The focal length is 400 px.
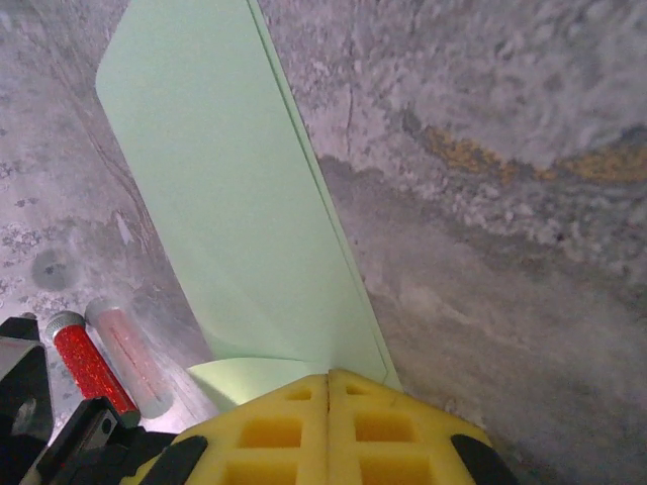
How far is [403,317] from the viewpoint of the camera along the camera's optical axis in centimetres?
7.0

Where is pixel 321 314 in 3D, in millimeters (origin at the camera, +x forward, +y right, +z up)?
(89, -1, -16)

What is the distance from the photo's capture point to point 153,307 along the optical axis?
21.5cm

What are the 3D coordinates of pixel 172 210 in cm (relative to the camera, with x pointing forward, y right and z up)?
(14.0, -5.4, 1.1)

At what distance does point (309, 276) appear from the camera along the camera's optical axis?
88mm

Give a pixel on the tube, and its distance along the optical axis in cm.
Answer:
(89, 362), 47.8 cm

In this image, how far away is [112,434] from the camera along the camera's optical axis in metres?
0.176

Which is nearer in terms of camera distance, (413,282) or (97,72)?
(413,282)

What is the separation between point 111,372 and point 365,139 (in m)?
0.518

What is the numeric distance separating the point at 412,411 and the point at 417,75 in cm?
5.6

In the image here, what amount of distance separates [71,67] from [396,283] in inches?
7.41

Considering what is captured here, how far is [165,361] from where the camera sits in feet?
0.779

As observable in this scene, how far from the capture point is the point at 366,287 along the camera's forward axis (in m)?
0.075

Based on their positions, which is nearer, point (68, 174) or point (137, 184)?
point (137, 184)

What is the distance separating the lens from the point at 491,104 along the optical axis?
1.83 inches

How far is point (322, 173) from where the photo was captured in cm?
7.3

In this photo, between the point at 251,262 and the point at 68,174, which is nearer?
the point at 251,262

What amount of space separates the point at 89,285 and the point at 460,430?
424 mm
